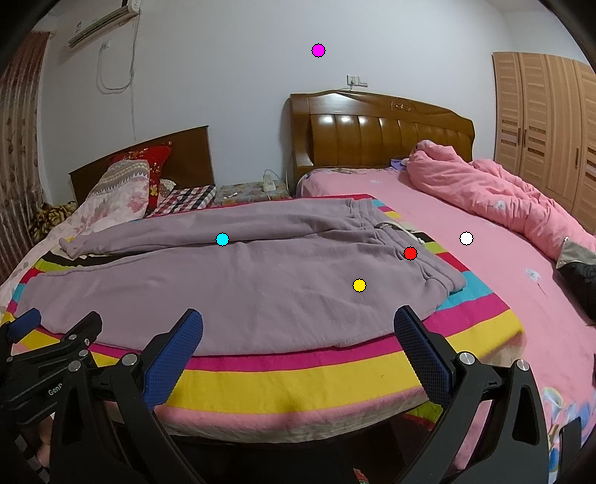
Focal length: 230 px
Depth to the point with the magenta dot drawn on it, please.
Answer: ~127.1 centimetres.
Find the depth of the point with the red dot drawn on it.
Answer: ~33.9 centimetres.
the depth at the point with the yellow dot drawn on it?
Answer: ~28.4 centimetres.
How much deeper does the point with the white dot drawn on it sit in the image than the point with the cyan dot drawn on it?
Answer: ~17.9 centimetres.
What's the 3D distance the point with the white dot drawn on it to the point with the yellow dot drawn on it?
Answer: ~55.8 centimetres.
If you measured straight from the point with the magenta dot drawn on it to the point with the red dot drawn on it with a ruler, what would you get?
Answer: ~177.3 centimetres.
